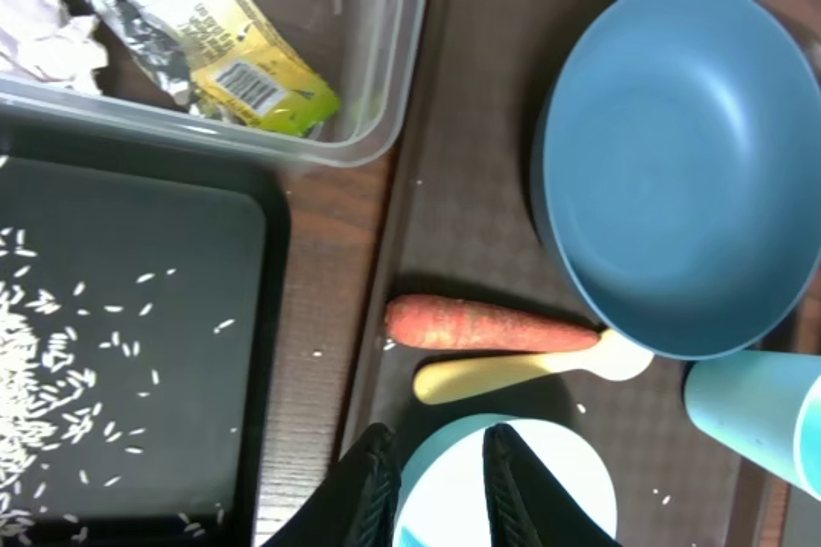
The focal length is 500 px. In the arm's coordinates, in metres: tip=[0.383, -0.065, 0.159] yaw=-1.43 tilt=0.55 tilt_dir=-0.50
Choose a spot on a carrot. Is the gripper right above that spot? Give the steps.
Carrot: pixel (429, 321)
Where the gripper would land: (322, 332)
Offset right in the picture ≈ 0.048 m
Offset up in the picture ≈ 0.007 m
Picture right, in the arm's axes = (cos(yaw), sin(yaw)) = (cos(-1.43), sin(-1.43)) = (0.140, -0.990)
Picture up, in the arm's axes = (-sin(yaw), cos(yaw)) = (0.990, 0.140)
Move = offset right × picture right + offset up × picture up = 0.048 × (0.140, -0.990) + 0.007 × (0.990, 0.140) = (0.014, -0.047) m
New position = tip + move = (0.383, -0.065) + (0.014, -0.047) = (0.397, -0.112) m
Length of the move = √(0.014² + (-0.047)²) = 0.049 m
Lined up (within 0.02 m)? 0.049 ≥ 0.02, so no
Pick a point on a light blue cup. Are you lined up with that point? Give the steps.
Light blue cup: pixel (798, 409)
Where the gripper would land: (322, 332)
Offset right in the picture ≈ 0.221 m
Offset up in the picture ≈ -0.036 m
Picture right, in the arm's axes = (cos(yaw), sin(yaw)) = (cos(-1.43), sin(-1.43)) = (0.140, -0.990)
Picture up, in the arm's axes = (-sin(yaw), cos(yaw)) = (0.990, 0.140)
Move = offset right × picture right + offset up × picture up = 0.221 × (0.140, -0.990) + (-0.036) × (0.990, 0.140) = (-0.005, -0.224) m
New position = tip + move = (0.383, -0.065) + (-0.005, -0.224) = (0.378, -0.289) m
Length of the move = √((-0.005)² + (-0.224)²) = 0.224 m
Lined up (within 0.02 m)? 0.224 ≥ 0.02, so no
